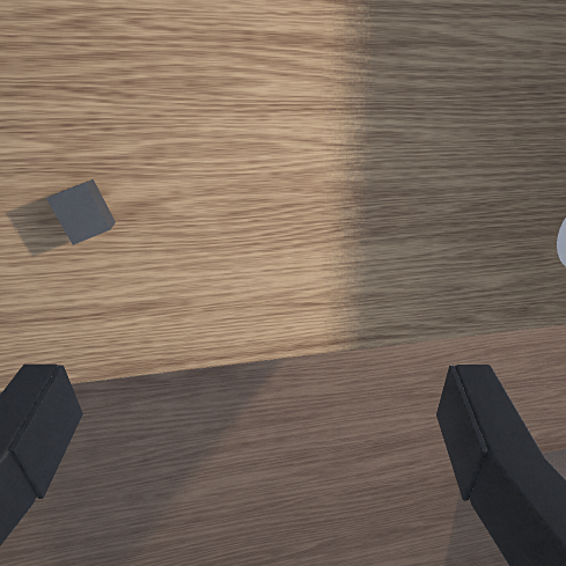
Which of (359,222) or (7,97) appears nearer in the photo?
(7,97)

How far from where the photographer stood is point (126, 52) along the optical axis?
0.39 meters

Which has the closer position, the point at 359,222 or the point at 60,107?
the point at 60,107

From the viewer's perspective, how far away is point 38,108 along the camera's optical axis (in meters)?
0.39

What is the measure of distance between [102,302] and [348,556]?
61.22 inches

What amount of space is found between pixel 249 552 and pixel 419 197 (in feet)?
4.73

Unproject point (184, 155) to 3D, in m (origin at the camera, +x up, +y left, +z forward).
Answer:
(0.116, 0.089, 0.419)

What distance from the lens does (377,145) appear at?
45.4cm

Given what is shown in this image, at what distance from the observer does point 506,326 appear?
1.816 ft

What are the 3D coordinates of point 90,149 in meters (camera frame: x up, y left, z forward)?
(0.115, 0.166, 0.402)

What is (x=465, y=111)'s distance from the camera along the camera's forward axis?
0.46 meters

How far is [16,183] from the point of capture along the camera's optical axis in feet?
1.30

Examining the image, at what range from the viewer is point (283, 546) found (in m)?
1.53

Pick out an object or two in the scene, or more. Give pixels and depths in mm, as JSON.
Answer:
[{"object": "block", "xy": [81, 212], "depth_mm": 380}]

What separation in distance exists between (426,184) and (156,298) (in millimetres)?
298

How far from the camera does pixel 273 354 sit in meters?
0.50

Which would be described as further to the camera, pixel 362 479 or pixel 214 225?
pixel 362 479

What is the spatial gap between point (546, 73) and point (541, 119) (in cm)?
4.5
